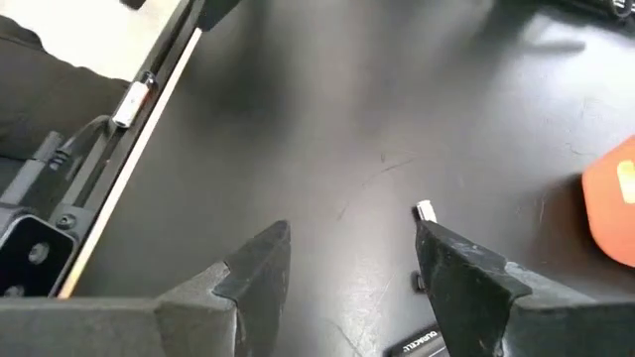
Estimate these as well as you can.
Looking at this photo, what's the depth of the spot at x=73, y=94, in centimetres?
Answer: 21.0cm, roughly.
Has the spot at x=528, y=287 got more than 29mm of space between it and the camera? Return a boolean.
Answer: True
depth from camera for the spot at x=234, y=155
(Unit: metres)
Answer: 0.214m, roughly.
